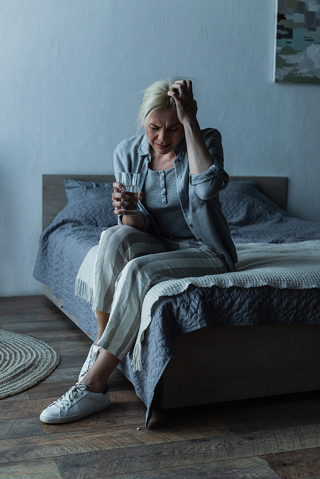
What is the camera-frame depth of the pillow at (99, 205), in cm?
283.0
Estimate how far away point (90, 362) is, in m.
1.538
